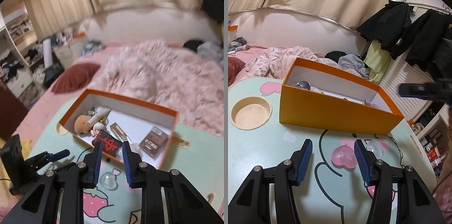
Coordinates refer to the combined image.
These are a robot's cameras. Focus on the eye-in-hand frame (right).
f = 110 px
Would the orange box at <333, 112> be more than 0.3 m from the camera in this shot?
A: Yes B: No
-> B
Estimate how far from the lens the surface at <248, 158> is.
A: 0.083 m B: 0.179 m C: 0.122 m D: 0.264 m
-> A
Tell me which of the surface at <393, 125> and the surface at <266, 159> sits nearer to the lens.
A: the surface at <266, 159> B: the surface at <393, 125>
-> A
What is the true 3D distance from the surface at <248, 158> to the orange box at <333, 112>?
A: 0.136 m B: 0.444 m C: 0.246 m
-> A
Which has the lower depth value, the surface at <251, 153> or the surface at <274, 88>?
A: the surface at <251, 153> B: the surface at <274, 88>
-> A
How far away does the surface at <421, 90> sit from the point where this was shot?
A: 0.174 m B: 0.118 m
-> B
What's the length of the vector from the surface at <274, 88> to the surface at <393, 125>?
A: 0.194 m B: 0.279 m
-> B
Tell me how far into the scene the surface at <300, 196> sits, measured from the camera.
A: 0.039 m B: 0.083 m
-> B
